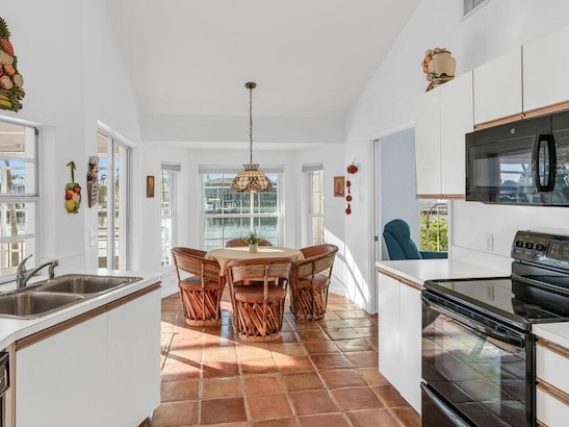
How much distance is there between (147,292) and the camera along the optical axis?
2.53m

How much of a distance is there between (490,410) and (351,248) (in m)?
3.77

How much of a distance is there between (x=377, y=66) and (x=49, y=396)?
4.28 meters

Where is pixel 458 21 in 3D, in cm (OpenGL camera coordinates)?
(130, 144, -315)

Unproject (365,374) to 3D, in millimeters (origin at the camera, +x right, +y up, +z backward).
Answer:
(634, -1256, -3357)

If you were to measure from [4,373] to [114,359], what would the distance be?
798 mm

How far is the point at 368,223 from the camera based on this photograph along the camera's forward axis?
196 inches

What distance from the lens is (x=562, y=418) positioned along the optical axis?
1471 millimetres

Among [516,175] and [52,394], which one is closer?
[52,394]

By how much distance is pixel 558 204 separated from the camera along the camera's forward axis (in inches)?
72.1

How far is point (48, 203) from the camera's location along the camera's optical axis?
277cm

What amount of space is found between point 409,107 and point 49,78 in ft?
9.76

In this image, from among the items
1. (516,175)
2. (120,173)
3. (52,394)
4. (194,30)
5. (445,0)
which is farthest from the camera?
(120,173)

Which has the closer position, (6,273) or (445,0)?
(6,273)

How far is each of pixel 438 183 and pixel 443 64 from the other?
0.80 m

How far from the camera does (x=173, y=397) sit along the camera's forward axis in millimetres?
2991

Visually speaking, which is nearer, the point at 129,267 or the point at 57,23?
the point at 57,23

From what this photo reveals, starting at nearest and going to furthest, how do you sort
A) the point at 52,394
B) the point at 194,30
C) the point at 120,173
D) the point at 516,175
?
the point at 52,394 → the point at 516,175 → the point at 194,30 → the point at 120,173

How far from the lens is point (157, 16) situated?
3.84 metres

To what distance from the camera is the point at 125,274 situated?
2663 millimetres

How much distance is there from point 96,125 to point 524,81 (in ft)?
9.83

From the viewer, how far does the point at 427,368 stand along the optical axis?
2.35 m

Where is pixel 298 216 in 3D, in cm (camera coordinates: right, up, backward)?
(22, -4, -686)
